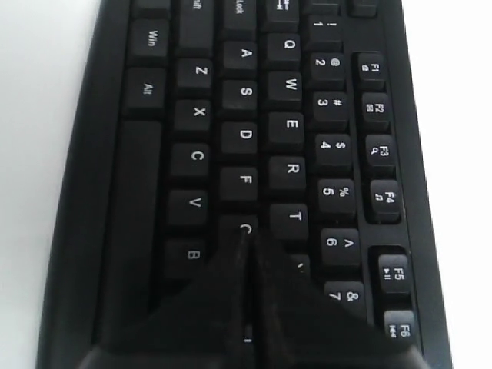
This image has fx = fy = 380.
<question>distance the key near (144, 100) and the keyboard near (250, 115)
No need to be exact. Don't use digits.</question>
<answer>four centimetres</answer>
